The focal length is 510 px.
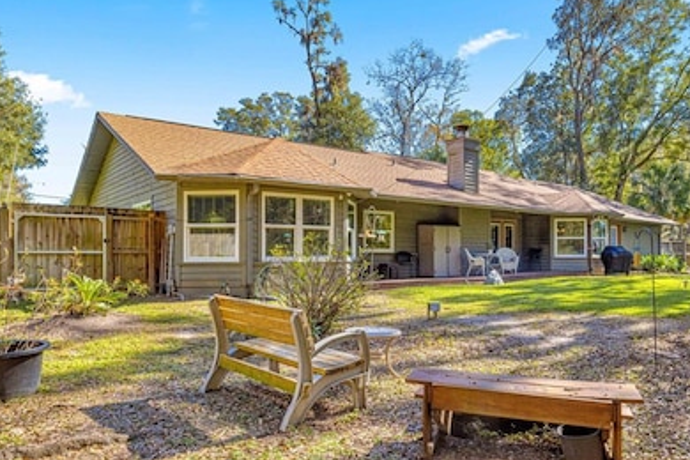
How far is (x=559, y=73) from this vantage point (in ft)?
93.1

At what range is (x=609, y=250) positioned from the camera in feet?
57.7

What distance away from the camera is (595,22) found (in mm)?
25251

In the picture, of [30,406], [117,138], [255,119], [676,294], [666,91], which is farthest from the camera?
[255,119]

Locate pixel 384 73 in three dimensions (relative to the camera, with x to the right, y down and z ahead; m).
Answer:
(2.70, -9.97, 32.82)

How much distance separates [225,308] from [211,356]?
1880mm

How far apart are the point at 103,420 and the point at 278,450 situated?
1.55m

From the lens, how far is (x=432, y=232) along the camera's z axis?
16.4m

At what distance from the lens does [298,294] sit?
246 inches

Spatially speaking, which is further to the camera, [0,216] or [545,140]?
[545,140]

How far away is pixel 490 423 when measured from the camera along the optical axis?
3693 mm

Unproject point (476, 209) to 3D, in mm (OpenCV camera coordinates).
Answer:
(4698, -712, 17605)

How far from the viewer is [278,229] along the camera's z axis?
39.5ft

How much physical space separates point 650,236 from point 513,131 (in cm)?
1297

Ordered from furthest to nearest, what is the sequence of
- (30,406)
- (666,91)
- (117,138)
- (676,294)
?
(666,91) > (117,138) > (676,294) > (30,406)

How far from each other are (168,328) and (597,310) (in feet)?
24.0

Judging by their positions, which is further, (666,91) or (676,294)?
(666,91)

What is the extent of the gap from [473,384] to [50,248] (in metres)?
10.9

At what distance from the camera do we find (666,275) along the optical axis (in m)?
16.8

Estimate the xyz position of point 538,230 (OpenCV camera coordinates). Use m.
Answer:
(7.64, 0.03, 19.33)

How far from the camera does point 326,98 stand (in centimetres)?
3043

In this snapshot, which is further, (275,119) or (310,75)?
(275,119)

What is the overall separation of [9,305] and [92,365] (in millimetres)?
5727
